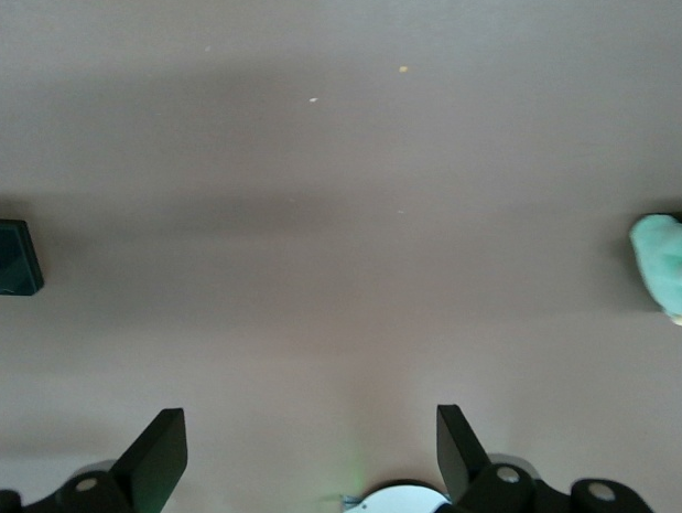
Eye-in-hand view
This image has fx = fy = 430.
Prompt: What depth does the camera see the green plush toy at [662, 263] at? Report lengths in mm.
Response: The depth is 398 mm.

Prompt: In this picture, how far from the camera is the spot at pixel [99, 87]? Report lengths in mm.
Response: 376 mm.

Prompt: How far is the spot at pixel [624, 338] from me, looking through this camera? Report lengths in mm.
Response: 508 mm, roughly.

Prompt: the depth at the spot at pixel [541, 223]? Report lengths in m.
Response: About 0.439 m.

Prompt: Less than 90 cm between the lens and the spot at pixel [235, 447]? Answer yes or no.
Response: yes

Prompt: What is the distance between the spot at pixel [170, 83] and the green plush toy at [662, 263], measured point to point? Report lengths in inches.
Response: Somewhere around 18.9 in.

